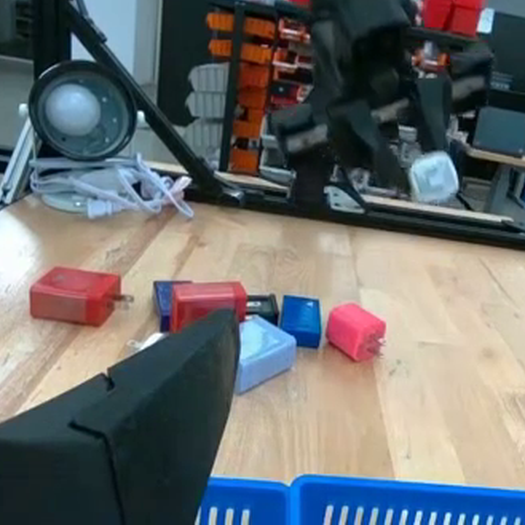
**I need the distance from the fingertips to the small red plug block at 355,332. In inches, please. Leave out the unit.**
12.6

